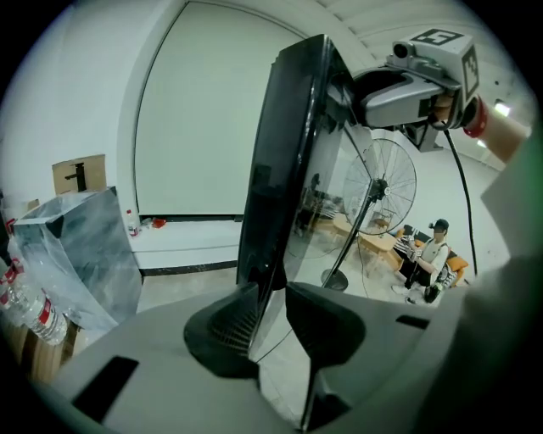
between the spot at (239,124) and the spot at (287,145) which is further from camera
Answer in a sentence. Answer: The spot at (239,124) is more distant.
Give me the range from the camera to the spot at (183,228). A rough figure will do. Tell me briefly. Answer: 102 cm.
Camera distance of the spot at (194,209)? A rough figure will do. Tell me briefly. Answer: 102 cm, roughly.
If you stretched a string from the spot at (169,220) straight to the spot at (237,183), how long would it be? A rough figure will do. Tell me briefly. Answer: 74 cm or so.
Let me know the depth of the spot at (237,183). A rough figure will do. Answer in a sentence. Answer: It's 109 cm away.
